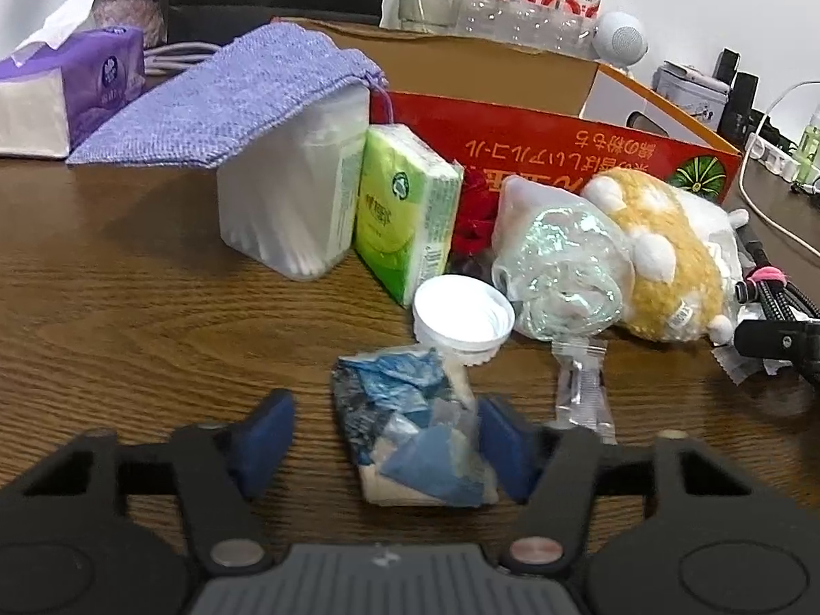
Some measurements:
Which of the green tissue pack seen at (407, 206) or the purple tissue pack seen at (39, 108) sits with a smaller gap to the image's lower border?
=> the green tissue pack
If a box is put right beside the purple tissue pack seen at (39, 108) on its right-hand side in the picture, is it horizontally closer to the green tissue pack seen at (407, 206) than the purple tissue pack seen at (39, 108) is?
=> yes
